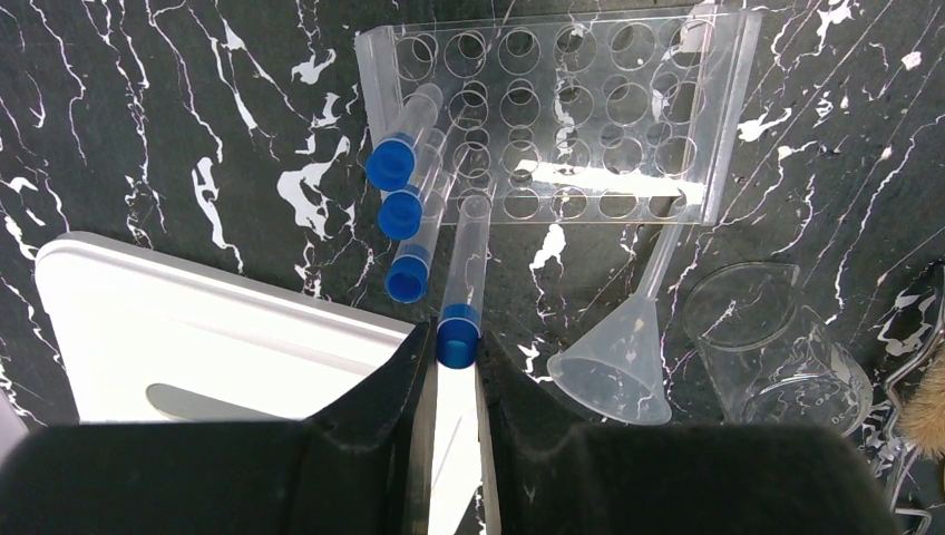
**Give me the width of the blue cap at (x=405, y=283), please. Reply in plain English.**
Edge to edge, the blue cap at (x=405, y=283) spans 0.013 m.

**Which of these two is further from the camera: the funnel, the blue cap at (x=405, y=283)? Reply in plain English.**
Of the pair the funnel and the blue cap at (x=405, y=283), the one farther out is the funnel.

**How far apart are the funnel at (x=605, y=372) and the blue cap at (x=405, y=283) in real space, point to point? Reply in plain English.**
The distance from the funnel at (x=605, y=372) to the blue cap at (x=405, y=283) is 0.148 m.

